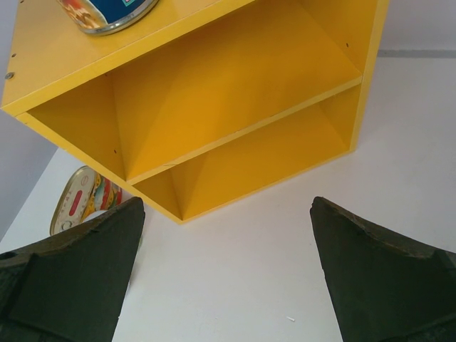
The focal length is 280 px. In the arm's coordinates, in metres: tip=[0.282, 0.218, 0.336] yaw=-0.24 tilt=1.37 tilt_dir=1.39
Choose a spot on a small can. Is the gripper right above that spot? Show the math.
Small can: at (89, 192)
Where the gripper would land: (285, 274)
Gap right in the picture ≈ -0.336 m
Gap up in the picture ≈ 0.143 m
Picture right, in the arm's axes = (cos(yaw), sin(yaw)) = (cos(-0.24), sin(-0.24)) = (0.971, -0.238)
Picture up, in the arm's axes = (-sin(yaw), cos(yaw)) = (0.238, 0.971)
Move = gap right · picture right + gap up · picture up = -0.336 · (0.971, -0.238) + 0.143 · (0.238, 0.971) = (-0.292, 0.219) m
Goal = tip + move = (0.282, 0.218) + (-0.292, 0.219) = (-0.010, 0.437) m
Length of the move = √((-0.292)² + 0.219²) = 0.365 m
Lined up (within 0.02 m)? 0.365 ≥ 0.02, so no
